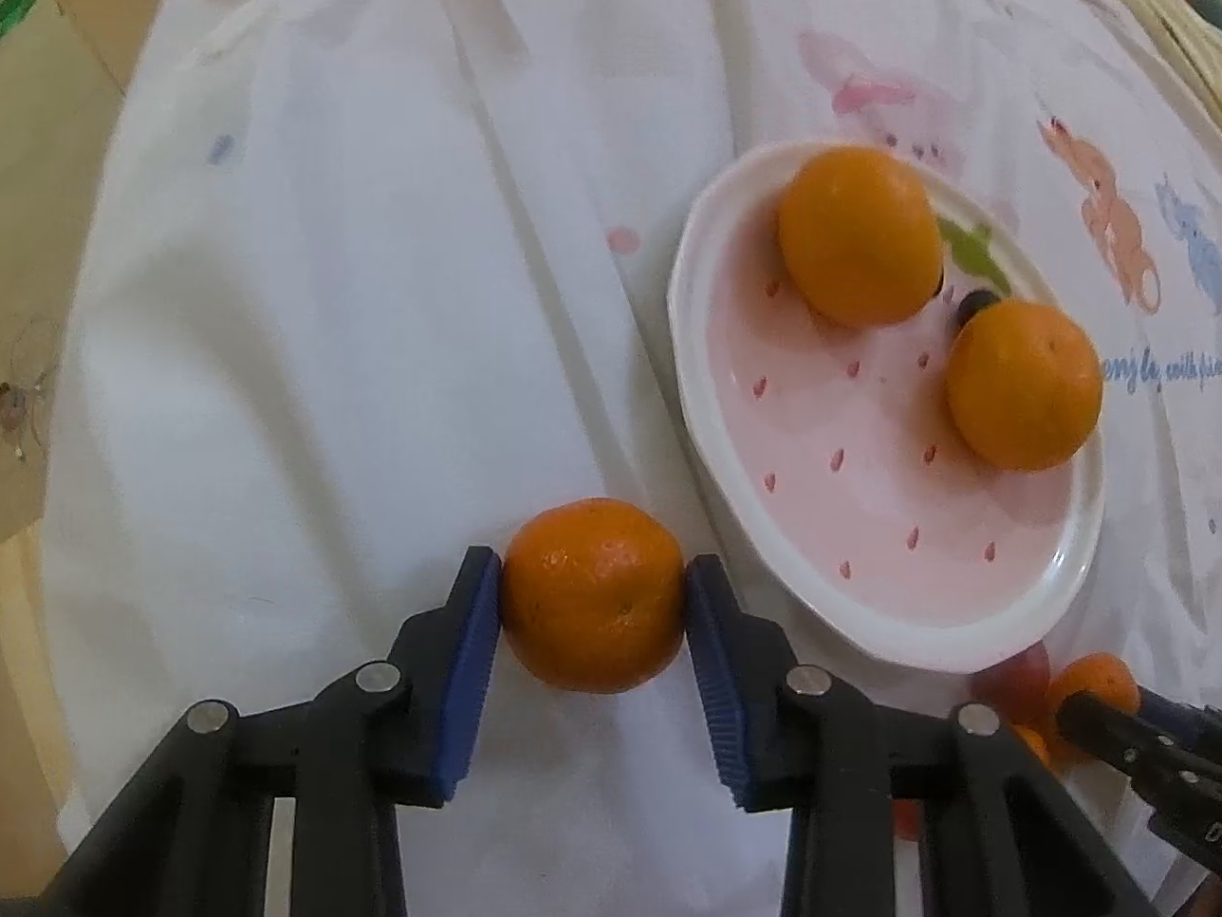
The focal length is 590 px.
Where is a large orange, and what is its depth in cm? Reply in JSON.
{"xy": [589, 572], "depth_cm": 11.0}
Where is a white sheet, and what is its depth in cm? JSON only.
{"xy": [447, 71], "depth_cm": 18.1}
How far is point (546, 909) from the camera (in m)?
0.115
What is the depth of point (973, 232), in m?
0.202
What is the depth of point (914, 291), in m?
0.164
